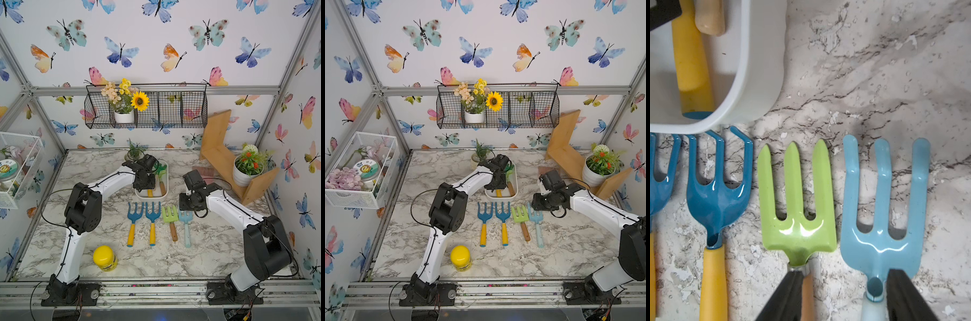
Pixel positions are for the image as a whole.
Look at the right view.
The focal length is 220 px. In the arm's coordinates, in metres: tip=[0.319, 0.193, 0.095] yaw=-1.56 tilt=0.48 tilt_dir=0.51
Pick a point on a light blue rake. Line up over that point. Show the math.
Light blue rake: at (884, 224)
Where the gripper would land: (866, 219)
Offset right in the image: about 0.014 m
Offset up in the image: about 0.000 m
Image right, in the arm's axes = (cos(yaw), sin(yaw)) = (cos(-1.56), sin(-1.56)) = (0.011, -1.000)
Image up, in the arm's axes = (-sin(yaw), cos(yaw)) = (1.000, 0.011)
Move = offset right * image right + offset up * image up = 0.014 * (0.011, -1.000) + 0.000 * (1.000, 0.011) = (0.000, -0.014) m
Target = tip + move = (0.319, 0.193) + (0.000, -0.014) = (0.319, 0.179) m
Length of the move = sqrt(0.000^2 + (-0.014)^2) = 0.014 m
Lined up to begin with (within 0.02 m)? 0.014 < 0.02, so yes
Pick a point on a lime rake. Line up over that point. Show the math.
Lime rake: at (798, 209)
Where the gripper would land: (866, 219)
Offset right in the image: about -0.058 m
Offset up in the image: about 0.007 m
Image right, in the arm's axes = (cos(yaw), sin(yaw)) = (cos(-1.56), sin(-1.56)) = (0.011, -1.000)
Image up, in the arm's axes = (-sin(yaw), cos(yaw)) = (1.000, 0.011)
Move = offset right * image right + offset up * image up = -0.058 * (0.011, -1.000) + 0.007 * (1.000, 0.011) = (0.006, 0.058) m
Target = tip + move = (0.319, 0.193) + (0.006, 0.058) = (0.325, 0.251) m
Length of the move = sqrt(0.006^2 + 0.058^2) = 0.058 m
Lined up to begin with (within 0.02 m)? 0.058 >= 0.02, so no
